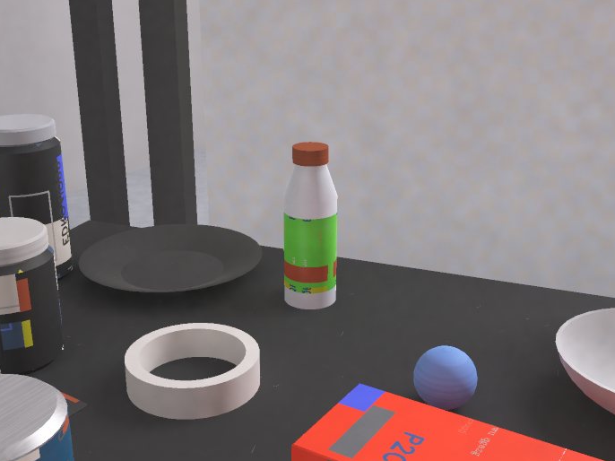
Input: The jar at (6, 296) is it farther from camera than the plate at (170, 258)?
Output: Nope
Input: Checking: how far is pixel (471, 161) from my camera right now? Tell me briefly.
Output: 1.05 m.
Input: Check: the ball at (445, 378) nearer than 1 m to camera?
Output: Yep
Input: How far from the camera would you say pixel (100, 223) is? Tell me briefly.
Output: 0.91 m or so.
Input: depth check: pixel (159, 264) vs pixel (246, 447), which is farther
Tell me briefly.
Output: Pixel (159, 264) is farther.
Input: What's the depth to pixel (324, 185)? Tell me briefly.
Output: Around 0.68 m.
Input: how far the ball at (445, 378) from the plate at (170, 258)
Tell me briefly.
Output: Looks like 0.35 m.
